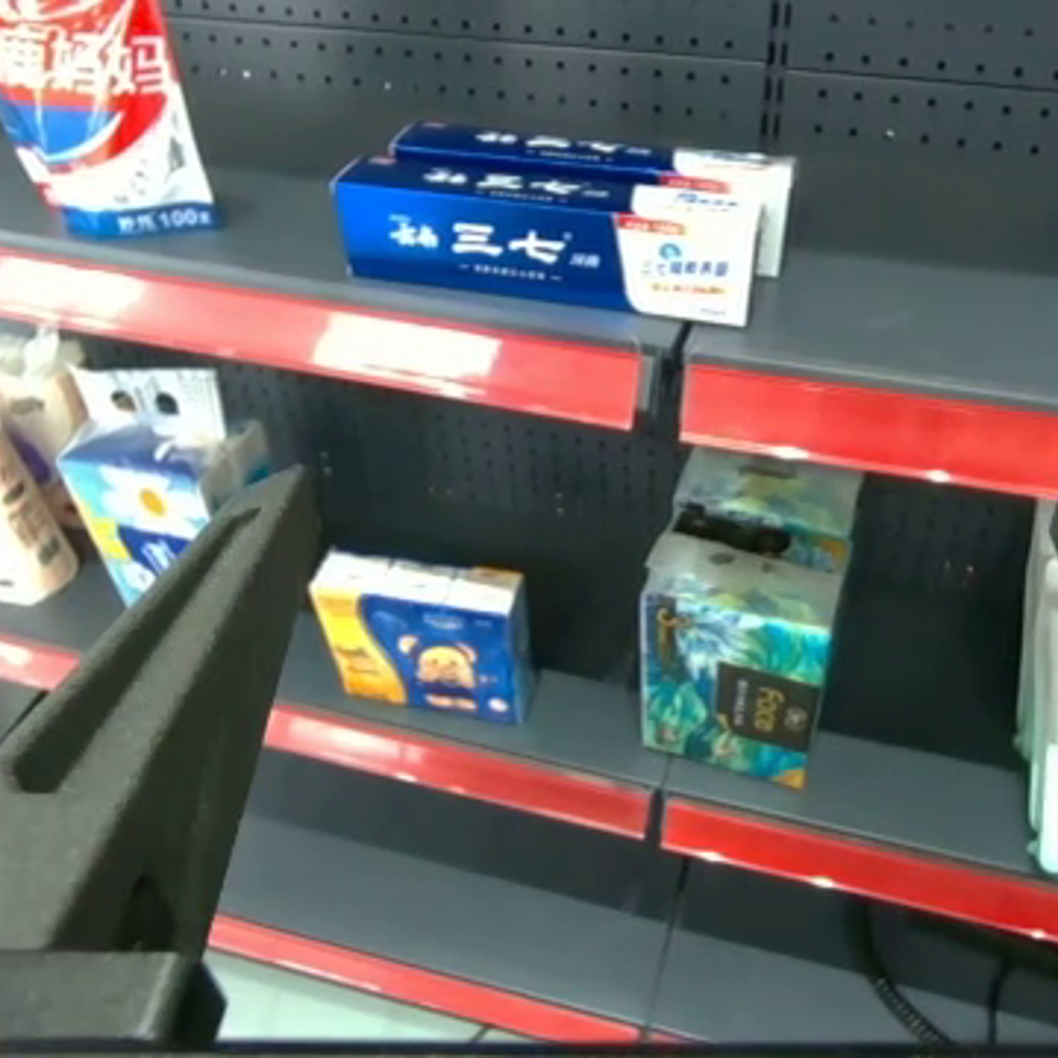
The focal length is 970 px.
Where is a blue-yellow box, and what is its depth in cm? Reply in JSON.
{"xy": [424, 639], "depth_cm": 74.3}
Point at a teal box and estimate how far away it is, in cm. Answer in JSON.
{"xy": [745, 636], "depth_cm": 65.9}
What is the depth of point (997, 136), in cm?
65.3
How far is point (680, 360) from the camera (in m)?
0.505
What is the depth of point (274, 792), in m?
1.161
